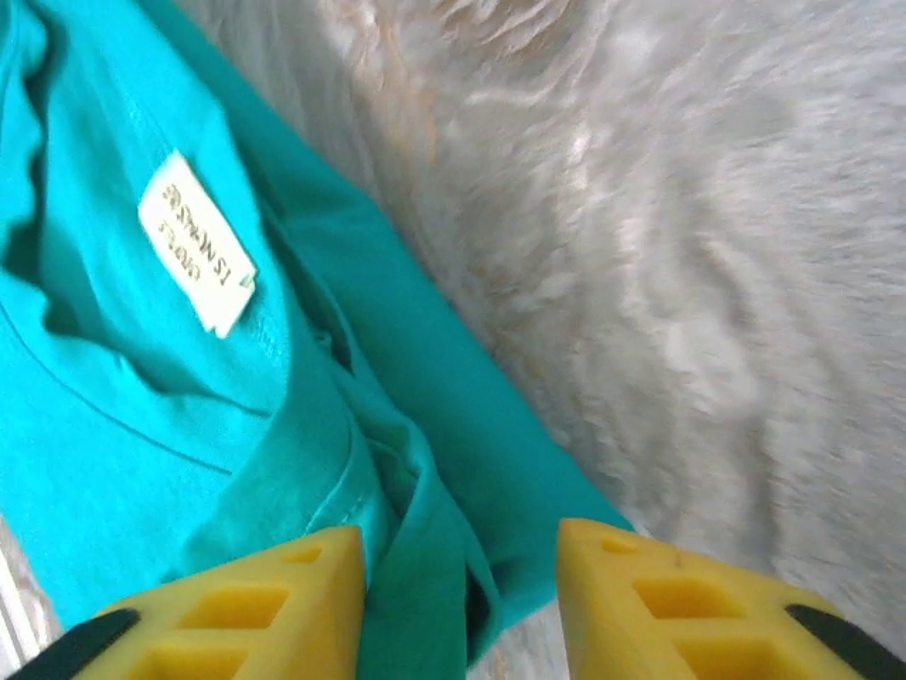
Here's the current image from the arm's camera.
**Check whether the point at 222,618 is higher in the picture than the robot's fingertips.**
No.

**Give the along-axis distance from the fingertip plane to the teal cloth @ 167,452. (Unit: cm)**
2.5 cm along the approach axis.

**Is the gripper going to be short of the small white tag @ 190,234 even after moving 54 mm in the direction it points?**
No.

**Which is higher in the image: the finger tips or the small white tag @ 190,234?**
In the image, the small white tag @ 190,234 appears higher than the finger tips.

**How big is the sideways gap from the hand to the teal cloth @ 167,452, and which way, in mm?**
Close to 61 mm left.

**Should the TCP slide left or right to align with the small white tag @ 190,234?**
Should be left.

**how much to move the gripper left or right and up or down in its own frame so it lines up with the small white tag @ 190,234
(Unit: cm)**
Go 5.4 cm left and 4.4 cm up.

